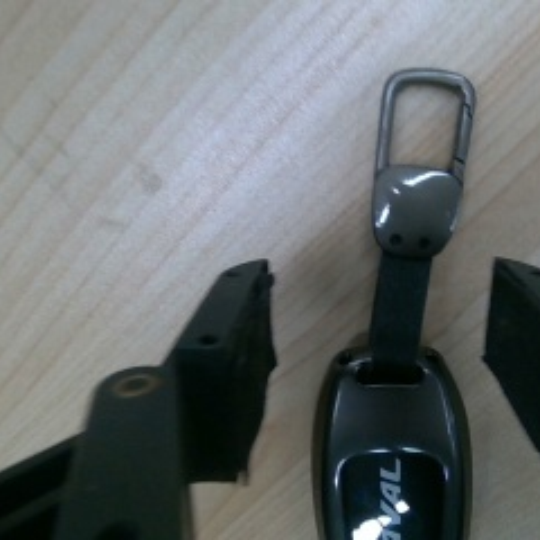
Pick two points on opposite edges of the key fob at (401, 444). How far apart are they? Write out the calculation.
Actual span ≈ 3.9 cm
Endpoints: (313, 444), (469, 444)
Span in pixels = 469 - 313 = 156 px
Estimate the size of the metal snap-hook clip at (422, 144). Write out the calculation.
Actual span ≈ 4.2 cm
Endpoints: (409, 254), (432, 71)
Span in pixels = sqrt((432 - 409)^2 + (254 - 71)^2) = 184 px
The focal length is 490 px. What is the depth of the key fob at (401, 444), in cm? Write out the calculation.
Depth = focal length * actual span / span in pixels = 490 * 3.9 / 156 = 12.2 cm
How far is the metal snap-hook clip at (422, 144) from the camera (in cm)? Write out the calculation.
Depth = focal length * actual span / span in pixels = 490 * 4.2 / 184 = 11.2 cm
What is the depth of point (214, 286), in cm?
9.0
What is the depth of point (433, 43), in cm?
11.2
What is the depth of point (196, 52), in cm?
11.7
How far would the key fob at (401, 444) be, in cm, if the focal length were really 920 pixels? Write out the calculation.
Depth = focal length * actual span / span in pixels = 920 * 3.9 / 156 = 23.0 cm
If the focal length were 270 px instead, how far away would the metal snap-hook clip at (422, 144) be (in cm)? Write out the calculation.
Depth = focal length * actual span / span in pixels = 270 * 4.2 / 184 = 6.2 cm
